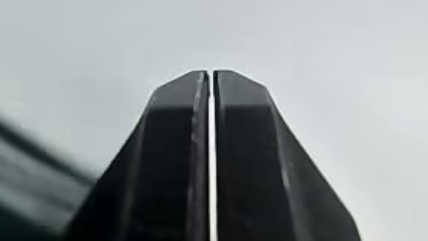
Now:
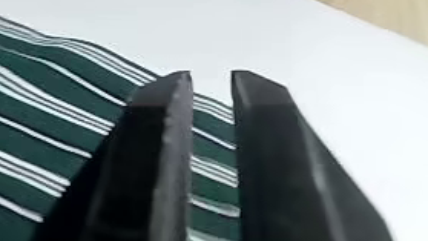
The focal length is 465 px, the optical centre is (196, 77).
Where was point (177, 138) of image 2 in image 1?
on the gripper
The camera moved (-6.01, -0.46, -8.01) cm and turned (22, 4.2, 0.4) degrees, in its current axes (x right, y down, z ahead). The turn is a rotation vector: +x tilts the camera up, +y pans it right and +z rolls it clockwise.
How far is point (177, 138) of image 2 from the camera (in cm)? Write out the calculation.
In image 1: it moves with the camera, so can't triangulate
Depth by eye ≈ 7.3 cm
